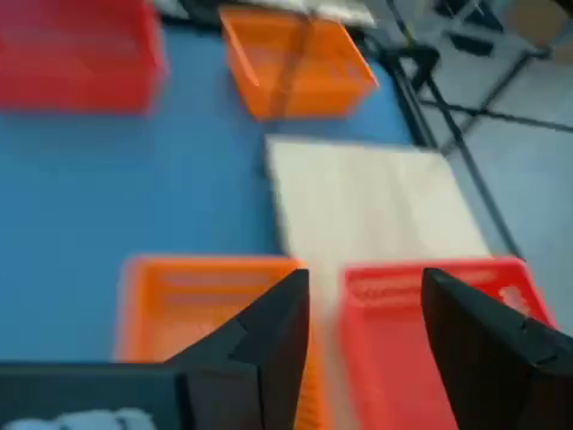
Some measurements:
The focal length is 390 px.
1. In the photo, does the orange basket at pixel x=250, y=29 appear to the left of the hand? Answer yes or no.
Yes
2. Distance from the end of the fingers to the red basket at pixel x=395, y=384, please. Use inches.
7.2 inches
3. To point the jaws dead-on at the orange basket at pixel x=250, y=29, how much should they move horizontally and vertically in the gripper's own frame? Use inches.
Left by 3.9 inches, then up by 4.0 inches
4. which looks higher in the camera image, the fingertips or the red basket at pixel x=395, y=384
The fingertips
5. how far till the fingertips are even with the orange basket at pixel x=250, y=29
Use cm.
38.4 centimetres
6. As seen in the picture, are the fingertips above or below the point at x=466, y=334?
Above
